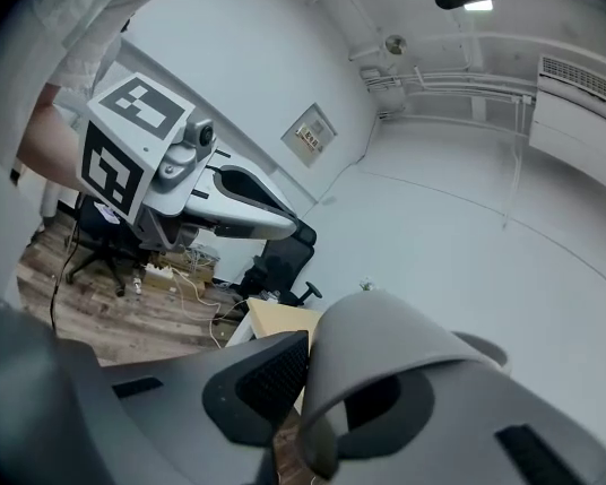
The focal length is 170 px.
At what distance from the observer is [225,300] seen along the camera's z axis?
157.2 centimetres

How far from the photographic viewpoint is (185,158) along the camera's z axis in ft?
0.389

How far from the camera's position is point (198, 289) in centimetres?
138.3

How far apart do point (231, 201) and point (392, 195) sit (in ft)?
5.597

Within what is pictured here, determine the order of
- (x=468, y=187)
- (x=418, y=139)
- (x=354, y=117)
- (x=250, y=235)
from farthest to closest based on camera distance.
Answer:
(x=354, y=117) → (x=418, y=139) → (x=468, y=187) → (x=250, y=235)

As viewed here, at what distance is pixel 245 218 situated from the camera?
143 millimetres

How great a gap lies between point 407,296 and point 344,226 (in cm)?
92.8

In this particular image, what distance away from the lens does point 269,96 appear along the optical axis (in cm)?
124.9

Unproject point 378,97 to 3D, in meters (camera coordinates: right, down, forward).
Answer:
(0.892, -1.816, 1.638)

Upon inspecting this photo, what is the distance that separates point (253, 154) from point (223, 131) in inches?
13.14

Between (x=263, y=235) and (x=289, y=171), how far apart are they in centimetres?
168.6

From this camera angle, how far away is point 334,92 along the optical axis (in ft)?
4.803

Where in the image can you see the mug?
(383,337)

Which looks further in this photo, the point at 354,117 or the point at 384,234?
the point at 354,117

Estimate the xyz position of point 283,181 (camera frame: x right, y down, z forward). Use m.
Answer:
(-0.207, -0.626, 1.702)

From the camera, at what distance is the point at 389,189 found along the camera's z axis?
5.094ft

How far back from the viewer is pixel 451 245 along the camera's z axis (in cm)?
99.9

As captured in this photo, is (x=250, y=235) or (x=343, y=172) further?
(x=343, y=172)
